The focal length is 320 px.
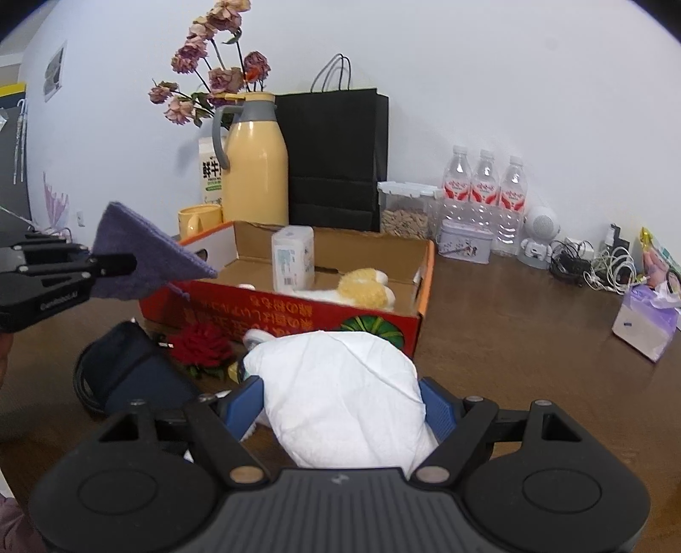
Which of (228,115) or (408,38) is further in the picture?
(228,115)

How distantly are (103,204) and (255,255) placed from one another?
1211mm

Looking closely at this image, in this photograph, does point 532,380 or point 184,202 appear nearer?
point 532,380

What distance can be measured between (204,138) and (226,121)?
0.225 ft

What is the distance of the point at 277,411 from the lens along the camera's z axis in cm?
12.5

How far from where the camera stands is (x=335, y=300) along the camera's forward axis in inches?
11.87

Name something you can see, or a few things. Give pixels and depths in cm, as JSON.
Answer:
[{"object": "white bottle", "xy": [293, 258], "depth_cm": 37.8}, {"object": "white bag", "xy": [341, 396], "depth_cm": 12.8}, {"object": "dark pouch", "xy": [128, 374], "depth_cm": 20.0}, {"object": "red box", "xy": [298, 307], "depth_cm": 26.5}]

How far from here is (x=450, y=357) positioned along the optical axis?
31.4 cm

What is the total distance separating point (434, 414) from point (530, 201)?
27.27 inches

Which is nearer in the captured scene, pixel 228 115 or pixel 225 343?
pixel 225 343

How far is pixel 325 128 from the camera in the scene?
0.60 meters

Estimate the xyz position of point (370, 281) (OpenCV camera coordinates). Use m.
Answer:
(0.029, -0.025, 0.318)

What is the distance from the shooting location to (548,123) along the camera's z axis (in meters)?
0.51

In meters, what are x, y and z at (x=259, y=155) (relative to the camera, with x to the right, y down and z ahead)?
(-0.157, -0.290, 0.543)

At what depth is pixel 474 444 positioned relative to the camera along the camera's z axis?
6.7 centimetres

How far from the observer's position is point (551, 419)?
7.5cm

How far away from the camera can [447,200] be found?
0.63m

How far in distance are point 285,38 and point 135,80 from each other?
0.69 meters
